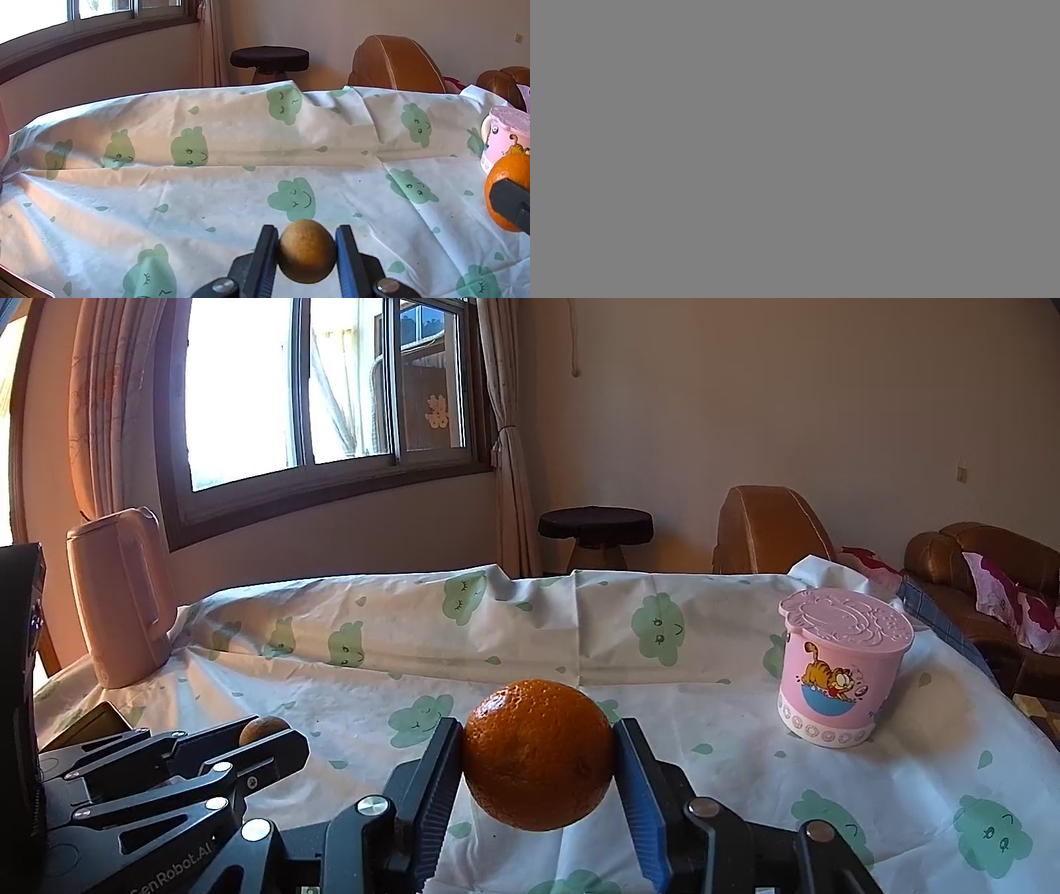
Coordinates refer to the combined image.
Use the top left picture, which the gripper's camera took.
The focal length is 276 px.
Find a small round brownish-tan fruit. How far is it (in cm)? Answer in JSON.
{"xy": [306, 258], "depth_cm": 10.2}
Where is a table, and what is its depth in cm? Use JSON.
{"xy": [224, 198], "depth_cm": 24.8}
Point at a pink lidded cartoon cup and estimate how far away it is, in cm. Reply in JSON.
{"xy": [516, 139], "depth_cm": 26.4}
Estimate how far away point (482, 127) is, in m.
0.368
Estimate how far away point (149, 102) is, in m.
0.300
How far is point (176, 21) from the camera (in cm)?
164.4
